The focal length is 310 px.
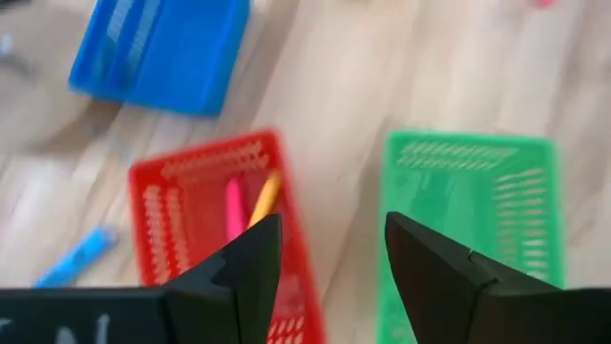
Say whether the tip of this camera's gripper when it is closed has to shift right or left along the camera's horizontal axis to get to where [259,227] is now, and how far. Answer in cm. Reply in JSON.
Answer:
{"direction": "left", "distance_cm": 2.4}

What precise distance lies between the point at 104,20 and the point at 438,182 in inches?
12.09

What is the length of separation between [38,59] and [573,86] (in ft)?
1.54

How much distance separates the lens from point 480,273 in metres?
0.06

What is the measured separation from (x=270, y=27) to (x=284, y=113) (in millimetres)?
90

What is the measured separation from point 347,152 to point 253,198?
0.09 m

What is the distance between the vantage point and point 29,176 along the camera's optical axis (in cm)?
28.3

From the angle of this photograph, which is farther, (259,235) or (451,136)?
(451,136)

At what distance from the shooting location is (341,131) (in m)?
0.27

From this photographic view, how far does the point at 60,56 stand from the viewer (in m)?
0.27

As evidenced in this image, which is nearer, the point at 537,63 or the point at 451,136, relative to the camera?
the point at 451,136

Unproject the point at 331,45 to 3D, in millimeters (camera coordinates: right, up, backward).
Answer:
(22, 122, -290)

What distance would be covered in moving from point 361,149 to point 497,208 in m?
0.12

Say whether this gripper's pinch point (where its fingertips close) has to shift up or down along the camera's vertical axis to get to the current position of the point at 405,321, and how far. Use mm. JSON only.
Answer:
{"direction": "down", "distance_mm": 92}

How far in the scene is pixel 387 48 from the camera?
28.6 cm

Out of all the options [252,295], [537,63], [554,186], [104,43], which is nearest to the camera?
[252,295]

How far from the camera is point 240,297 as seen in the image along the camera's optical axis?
6.1 cm

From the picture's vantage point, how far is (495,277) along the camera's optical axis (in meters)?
0.06

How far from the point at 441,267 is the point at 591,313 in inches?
1.31

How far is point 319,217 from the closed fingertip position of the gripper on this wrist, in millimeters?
153

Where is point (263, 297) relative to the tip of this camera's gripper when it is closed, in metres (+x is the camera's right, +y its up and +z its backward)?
(-0.021, -0.013, 0.030)

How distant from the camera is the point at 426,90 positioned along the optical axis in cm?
27.7

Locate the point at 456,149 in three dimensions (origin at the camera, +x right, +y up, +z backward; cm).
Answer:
(10.8, 1.8, -22.3)

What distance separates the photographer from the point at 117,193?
0.905 ft

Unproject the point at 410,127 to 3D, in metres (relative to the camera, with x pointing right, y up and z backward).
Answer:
(0.090, 0.042, -0.271)

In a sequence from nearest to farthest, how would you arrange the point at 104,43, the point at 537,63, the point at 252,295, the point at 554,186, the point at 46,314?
the point at 46,314 → the point at 252,295 → the point at 554,186 → the point at 104,43 → the point at 537,63

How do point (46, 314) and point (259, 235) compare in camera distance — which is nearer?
point (46, 314)
